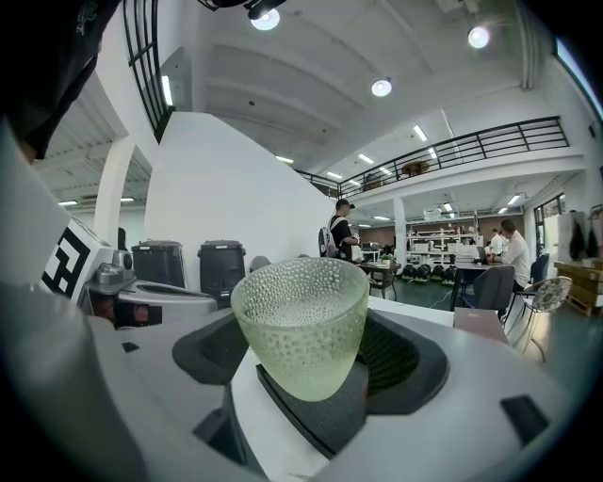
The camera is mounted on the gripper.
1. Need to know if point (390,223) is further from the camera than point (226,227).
Yes.
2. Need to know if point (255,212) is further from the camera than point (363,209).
No.
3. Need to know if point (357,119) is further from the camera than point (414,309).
Yes.
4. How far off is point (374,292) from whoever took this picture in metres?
Approx. 2.64 meters.
